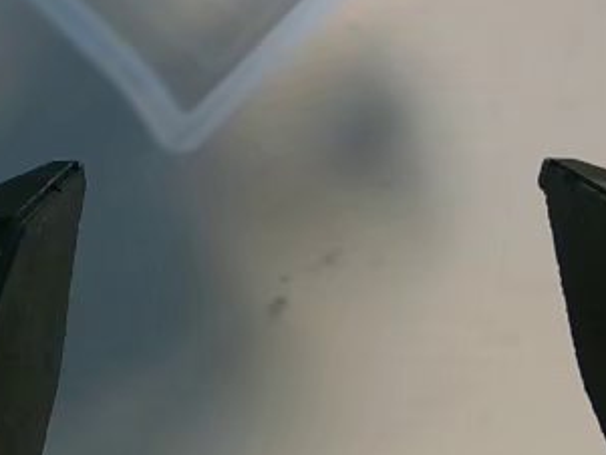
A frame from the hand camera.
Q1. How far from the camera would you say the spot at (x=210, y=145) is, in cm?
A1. approx. 17.1 centimeters

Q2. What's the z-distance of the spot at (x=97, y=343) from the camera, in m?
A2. approx. 0.162 meters

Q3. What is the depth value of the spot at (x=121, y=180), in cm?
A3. approx. 16.7 centimeters

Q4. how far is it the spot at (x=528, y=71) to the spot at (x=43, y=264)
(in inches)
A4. approx. 4.9 inches

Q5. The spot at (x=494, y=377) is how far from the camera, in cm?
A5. approx. 17.5 centimeters

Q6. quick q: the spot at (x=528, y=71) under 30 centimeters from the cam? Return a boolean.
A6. true

